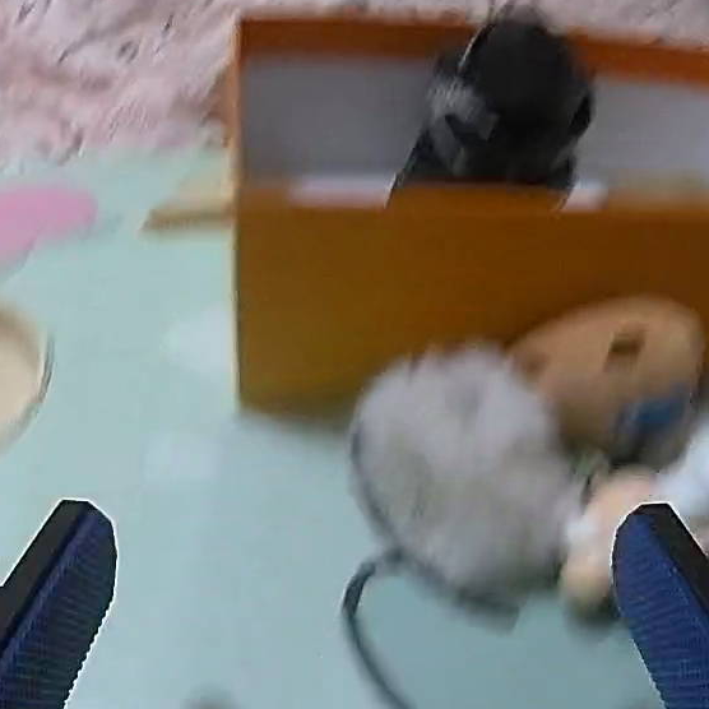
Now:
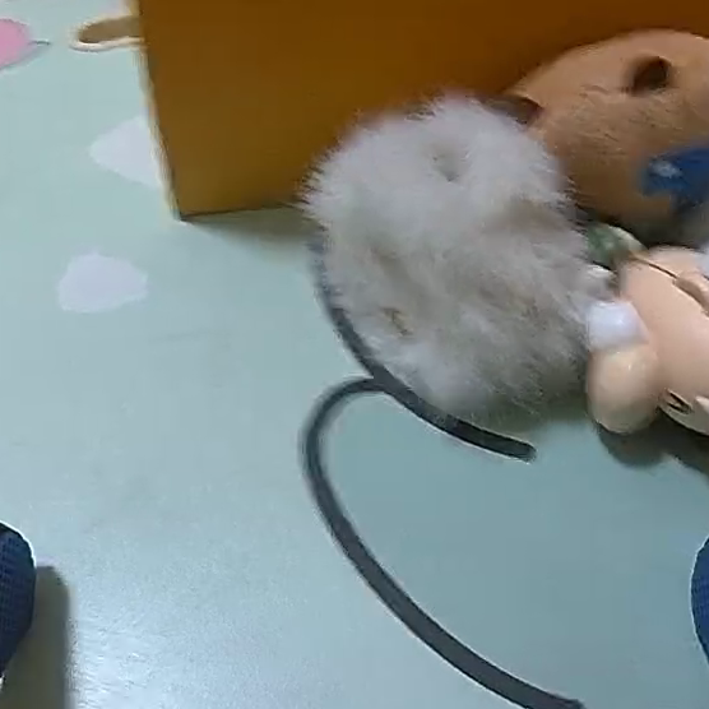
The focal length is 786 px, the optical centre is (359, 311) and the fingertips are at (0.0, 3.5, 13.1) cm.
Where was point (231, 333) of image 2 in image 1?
[286, 511]
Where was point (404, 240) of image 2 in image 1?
[432, 467]
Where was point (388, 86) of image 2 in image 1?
[427, 328]
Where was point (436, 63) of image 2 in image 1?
[466, 313]
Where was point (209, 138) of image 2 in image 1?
[278, 359]
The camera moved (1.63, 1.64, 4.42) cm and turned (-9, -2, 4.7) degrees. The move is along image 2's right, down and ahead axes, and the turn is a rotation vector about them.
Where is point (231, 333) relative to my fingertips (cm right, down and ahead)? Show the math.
Match in image 1: (286, 511)
Lens distortion: small
Without the rotation = (286, 511) rotated by (9, 2, -4.7) degrees = (326, 387)
Shift in x = 326 - 231 = 95 px
Pixels from centre = 326 - 359 = -33 px
Depth = (focal length · move right - pixels from centre · move ahead) / shift = (786 · 1.63 - (-33) · 4.42) / 95 = (1281.18 - (-145.86)) / 95 = 1427.04 / 95 = 15.0 cm
Right of the camera = (x - centre x) · depth / focal length = (231 - 359) · 15.0 / 786 = -2.4 cm
Down from the camera = (y - centre y) · depth / focal length = (333 - 311) · 15.0 / 786 = 0.4 cm
Offset = (right, down, depth) - fingertips = (-2.4, 0.4, 15.0) - (0.0, 3.5, 13.1) = (-2.4, -3.1, 1.9) cm
Between the fingers? no
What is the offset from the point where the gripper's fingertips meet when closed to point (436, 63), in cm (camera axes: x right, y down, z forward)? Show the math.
Match in image 1: (466, 313)
Lens distortion: too large to triangulate
Depth ≈ 14.7 cm
Right of the camera ≈ 1.5 cm
Down from the camera ≈ -4.8 cm
Offset = (right, down, depth) - fingertips = (1.5, -4.8, 14.7) - (0.0, 3.5, 13.1) = (1.5, -8.3, 1.6) cm
Between the fingers? no
